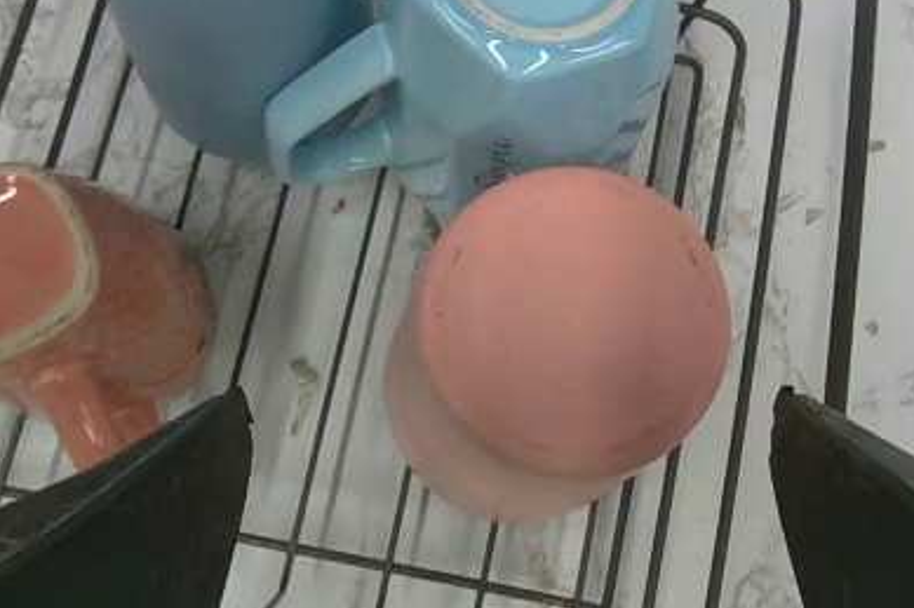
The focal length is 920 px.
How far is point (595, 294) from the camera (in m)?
0.172
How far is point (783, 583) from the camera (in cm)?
32.0
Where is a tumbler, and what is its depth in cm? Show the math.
Position in the image: (569, 325)
Opposite edges: (421, 281), (699, 419)
Size in pixels = sqrt((699 - 421)^2 + (419 - 281)^2) = 310 px
Physical size ≈ 5.8 cm
Depth = focal length * physical size / size in pixels = 920 * 5.8 / 310 = 17.2 cm
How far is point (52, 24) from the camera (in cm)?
32.7
